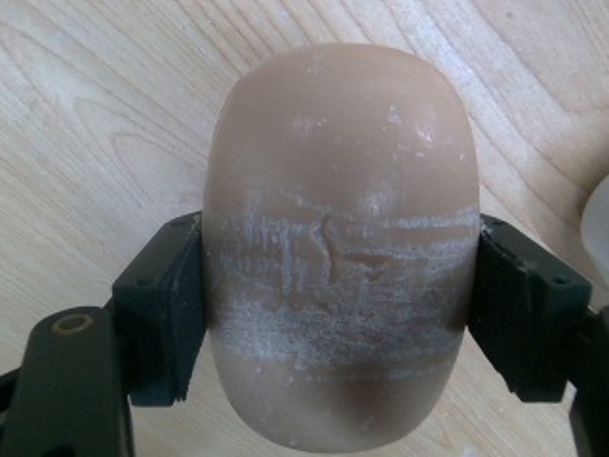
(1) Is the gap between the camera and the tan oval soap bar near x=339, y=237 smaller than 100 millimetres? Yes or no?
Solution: Yes
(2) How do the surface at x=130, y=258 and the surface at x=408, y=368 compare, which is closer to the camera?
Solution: The surface at x=408, y=368
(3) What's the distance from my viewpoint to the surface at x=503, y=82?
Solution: 132 millimetres
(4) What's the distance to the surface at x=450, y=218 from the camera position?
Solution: 76 millimetres
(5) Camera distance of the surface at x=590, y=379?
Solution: 67 millimetres
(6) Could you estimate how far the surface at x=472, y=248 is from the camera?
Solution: 84 millimetres
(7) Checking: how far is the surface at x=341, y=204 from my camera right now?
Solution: 70 millimetres
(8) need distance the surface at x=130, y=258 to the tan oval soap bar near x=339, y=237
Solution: 115 millimetres
